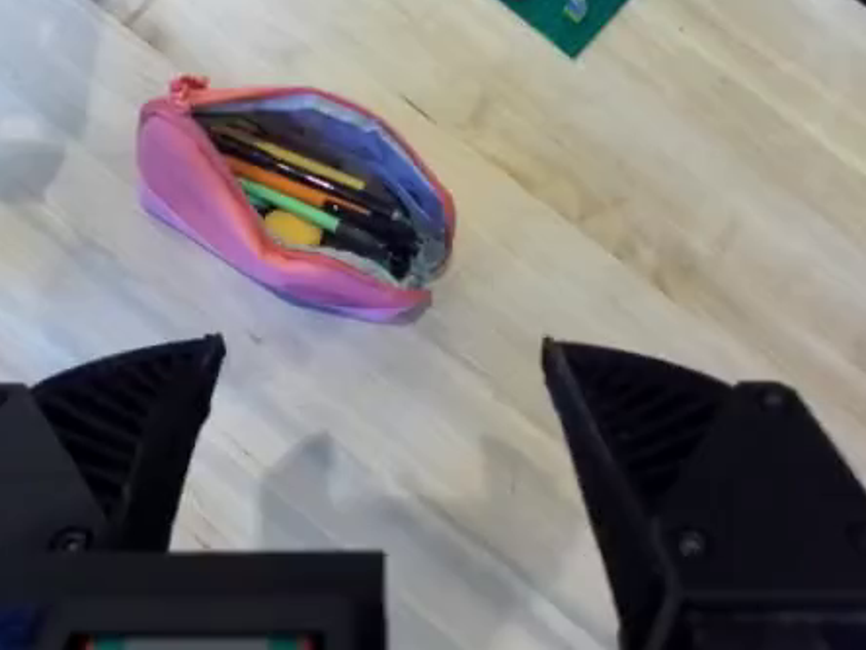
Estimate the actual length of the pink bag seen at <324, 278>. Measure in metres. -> Around 0.214 m.
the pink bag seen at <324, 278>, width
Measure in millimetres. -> Around 123 mm.
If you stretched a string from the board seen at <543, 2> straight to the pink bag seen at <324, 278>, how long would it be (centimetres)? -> Around 30.7 cm.
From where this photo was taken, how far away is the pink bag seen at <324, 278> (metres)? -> Around 0.429 m.
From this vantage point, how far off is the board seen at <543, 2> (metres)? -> Around 0.567 m.
